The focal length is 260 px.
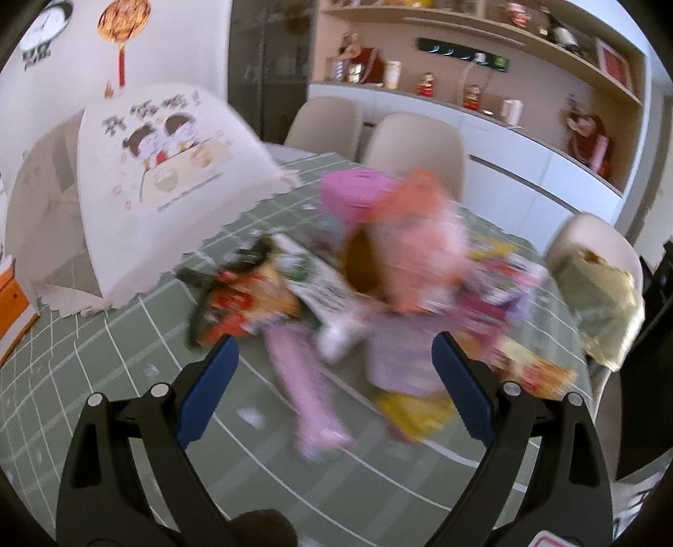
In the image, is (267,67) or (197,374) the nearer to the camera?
(197,374)

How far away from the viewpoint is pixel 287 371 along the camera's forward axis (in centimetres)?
17.8

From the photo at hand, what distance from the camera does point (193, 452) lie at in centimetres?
13.1

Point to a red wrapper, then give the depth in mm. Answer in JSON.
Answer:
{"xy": [239, 303], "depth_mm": 206}

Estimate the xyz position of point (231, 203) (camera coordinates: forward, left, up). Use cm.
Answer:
(36.4, 15.7, 9.9)

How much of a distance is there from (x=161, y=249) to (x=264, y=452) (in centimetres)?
26.0

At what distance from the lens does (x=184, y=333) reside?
8.11 inches

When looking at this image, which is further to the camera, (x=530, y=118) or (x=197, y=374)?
(x=530, y=118)

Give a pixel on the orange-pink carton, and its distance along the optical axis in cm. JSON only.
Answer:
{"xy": [412, 248], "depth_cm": 17.3}

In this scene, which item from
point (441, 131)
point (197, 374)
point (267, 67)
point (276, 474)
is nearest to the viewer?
point (197, 374)

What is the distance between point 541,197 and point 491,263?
37.54 inches

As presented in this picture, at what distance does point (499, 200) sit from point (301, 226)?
1001 mm

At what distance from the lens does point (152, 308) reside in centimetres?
21.7

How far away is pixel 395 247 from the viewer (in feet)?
0.582

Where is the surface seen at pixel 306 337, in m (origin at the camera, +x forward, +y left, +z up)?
(0.202, 0.022, -0.055)

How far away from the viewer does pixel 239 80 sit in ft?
4.605

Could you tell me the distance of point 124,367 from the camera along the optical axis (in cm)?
16.5

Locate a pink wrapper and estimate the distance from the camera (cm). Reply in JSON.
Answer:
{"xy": [306, 386], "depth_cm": 17.0}

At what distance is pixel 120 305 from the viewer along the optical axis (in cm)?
20.9

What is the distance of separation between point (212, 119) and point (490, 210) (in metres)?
1.114
